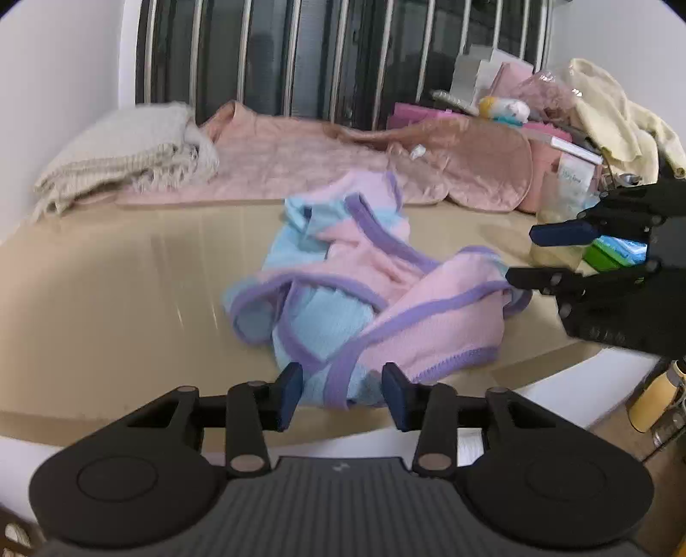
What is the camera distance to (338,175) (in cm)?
50.6

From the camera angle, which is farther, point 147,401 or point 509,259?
point 509,259

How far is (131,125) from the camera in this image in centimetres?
42.3

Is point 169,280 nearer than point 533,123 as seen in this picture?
Yes

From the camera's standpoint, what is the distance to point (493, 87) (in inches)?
25.24

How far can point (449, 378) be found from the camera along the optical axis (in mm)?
183

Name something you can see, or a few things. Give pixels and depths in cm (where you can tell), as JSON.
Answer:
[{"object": "barred window", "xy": [343, 55]}, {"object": "cream knitted blanket", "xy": [127, 158], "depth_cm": 37.9}, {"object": "yellow cloth", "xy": [608, 111]}, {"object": "pale pink quilted cloth", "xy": [300, 163], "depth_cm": 55.8}, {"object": "beige tabletop", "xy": [107, 273], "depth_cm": 24.5}]

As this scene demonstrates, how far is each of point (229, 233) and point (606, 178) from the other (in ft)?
2.423

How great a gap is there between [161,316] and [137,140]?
1.235 feet

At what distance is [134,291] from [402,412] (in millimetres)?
237

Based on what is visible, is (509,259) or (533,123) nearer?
(509,259)

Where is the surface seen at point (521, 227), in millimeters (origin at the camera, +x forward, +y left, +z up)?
(433, -276, 99)

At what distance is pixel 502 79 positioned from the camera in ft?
1.966

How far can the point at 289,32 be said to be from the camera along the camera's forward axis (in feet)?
2.142

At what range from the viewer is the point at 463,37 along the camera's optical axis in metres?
0.745

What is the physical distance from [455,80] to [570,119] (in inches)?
15.33

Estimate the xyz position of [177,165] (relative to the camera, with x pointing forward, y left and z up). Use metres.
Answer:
(0.417, 0.253, 0.193)

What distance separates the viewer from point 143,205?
14.56 inches
